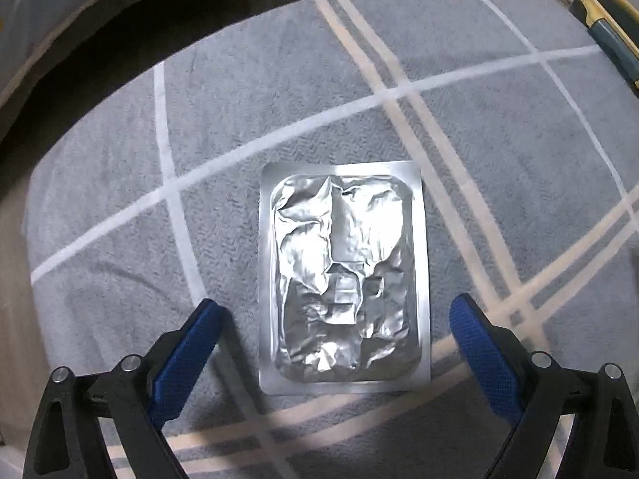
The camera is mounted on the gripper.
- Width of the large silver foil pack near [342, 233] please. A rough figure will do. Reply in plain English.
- That'd be about 7 centimetres.
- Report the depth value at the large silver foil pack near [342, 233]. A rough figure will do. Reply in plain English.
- Somewhere near 11 centimetres.
